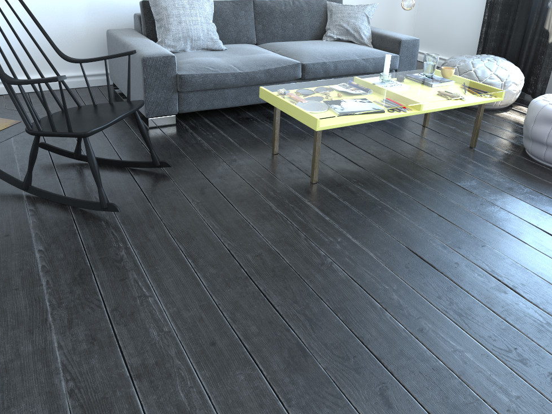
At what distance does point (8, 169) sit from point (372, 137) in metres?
2.19

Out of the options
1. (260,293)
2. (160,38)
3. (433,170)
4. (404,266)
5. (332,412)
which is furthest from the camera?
(160,38)

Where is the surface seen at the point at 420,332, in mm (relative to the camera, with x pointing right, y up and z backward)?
(483, -418, -1724)

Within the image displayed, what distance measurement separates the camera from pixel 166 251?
2.06 meters

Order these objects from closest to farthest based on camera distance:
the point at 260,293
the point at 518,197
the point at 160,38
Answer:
the point at 260,293 → the point at 518,197 → the point at 160,38

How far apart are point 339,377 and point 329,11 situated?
11.8ft

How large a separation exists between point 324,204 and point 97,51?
2.57 metres

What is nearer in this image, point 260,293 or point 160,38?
point 260,293

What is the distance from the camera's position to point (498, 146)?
3280 millimetres

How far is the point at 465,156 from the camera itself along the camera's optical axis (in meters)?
3.10

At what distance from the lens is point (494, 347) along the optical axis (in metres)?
1.69

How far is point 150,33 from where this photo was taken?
3671 mm

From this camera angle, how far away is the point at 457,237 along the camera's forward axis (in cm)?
226

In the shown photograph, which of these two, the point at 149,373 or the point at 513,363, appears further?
the point at 513,363

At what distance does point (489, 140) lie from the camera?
3363mm

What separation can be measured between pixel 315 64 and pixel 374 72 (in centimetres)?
61

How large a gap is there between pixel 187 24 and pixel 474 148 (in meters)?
2.17

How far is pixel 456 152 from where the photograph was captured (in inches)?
124

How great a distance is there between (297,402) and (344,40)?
3.52m

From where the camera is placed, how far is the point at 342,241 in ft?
7.17

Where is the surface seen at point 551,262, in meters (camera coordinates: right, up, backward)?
(1.16, -0.23, -2.12)

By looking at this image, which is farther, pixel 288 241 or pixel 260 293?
pixel 288 241

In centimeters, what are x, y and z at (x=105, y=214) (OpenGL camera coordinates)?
(-78, -3, -229)
